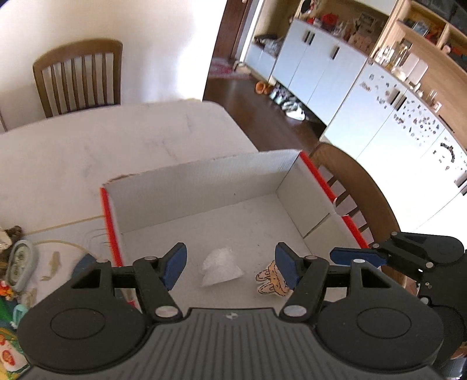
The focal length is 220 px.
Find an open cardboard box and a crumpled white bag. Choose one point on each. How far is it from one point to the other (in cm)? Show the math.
Open cardboard box: at (204, 181), depth ≈ 28.8 cm
Crumpled white bag: at (220, 267), depth ≈ 27.3 cm
Difference in the image plane ≈ 11.4 cm
Depth difference = 28.8 - 27.3 = 1.5 cm
Straight-line distance = √(difference in the image plane² + depth difference²) = √(11.4² + 1.5²) = 11.5 cm
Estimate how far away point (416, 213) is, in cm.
126.8
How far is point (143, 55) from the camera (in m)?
0.897
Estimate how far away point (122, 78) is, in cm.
94.4
